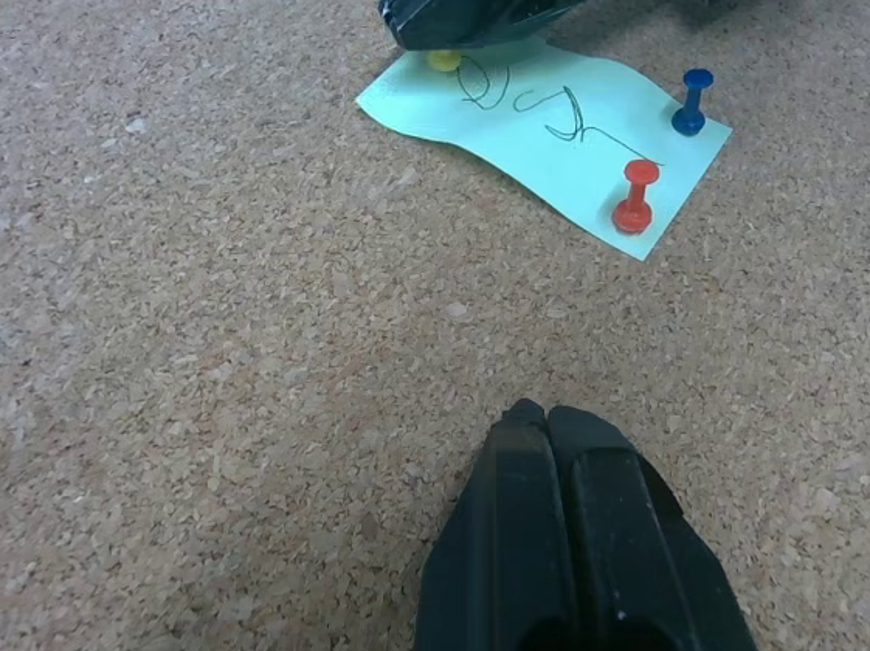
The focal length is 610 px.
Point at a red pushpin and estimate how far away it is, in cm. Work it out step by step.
Location: (635, 196)
Opposite edges: (628, 233), (643, 159)
Apparent size = √((643 − 628)² + (233 − 159)²) = 76 px
Physical size ≈ 1.5 cm
Depth = focal length × physical size ÷ apparent size = 610 × 1.5 ÷ 76 = 12.0 cm
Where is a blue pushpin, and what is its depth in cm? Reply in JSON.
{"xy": [693, 96], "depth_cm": 13.9}
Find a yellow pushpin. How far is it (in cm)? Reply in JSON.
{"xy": [445, 59], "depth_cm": 14.8}
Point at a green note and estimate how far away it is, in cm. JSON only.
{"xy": [546, 127], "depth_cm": 14.3}
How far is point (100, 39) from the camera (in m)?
0.15
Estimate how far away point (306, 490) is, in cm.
9.8
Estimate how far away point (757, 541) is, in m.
0.10
